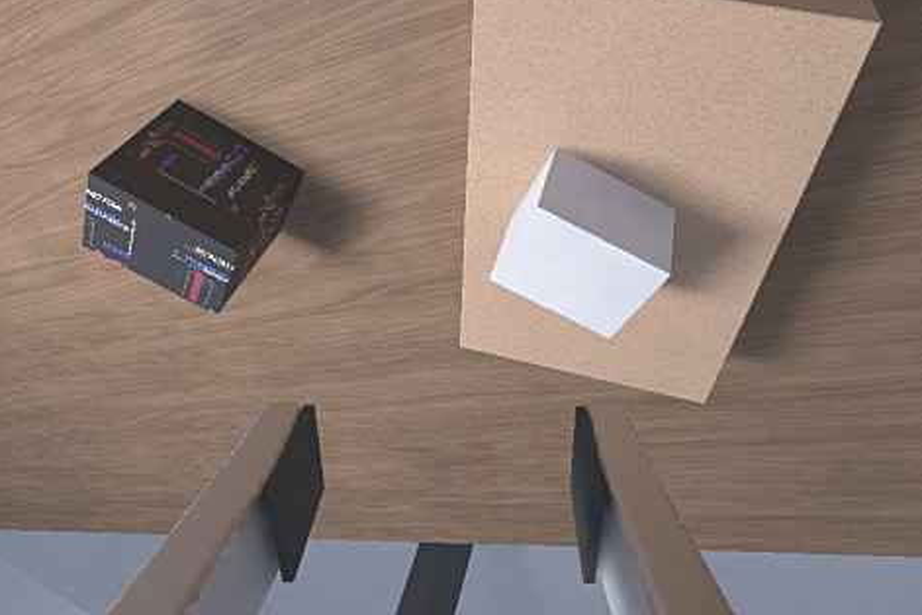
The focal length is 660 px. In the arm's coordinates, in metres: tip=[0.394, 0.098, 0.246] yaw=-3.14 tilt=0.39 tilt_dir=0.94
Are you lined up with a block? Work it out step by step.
Block: pixel (586, 245)
Going straight down, the gripper lands at: (572, 72)
Error right in the image ~ 0.017 m
Error up in the image ~ -0.054 m
Image right, in the arm's axes = (cos(yaw), sin(yaw)) = (cos(-3.14), sin(-3.14)) = (-1.000, -0.002)
Image up, in the arm's axes = (-sin(yaw), cos(yaw)) = (0.002, -1.000)
Move = error right * image right + error up * image up = 0.017 * (-1.000, -0.002) + (-0.054) * (0.002, -1.000) = (-0.017, 0.054) m
Goal = tip + move = (0.394, 0.098) + (-0.017, 0.054) = (0.377, 0.152) m
Length of the move = sqrt((-0.017)**2 + 0.054**2) = 0.057 m
Lined up (within 0.02 m)? 0.057 >= 0.02, so no
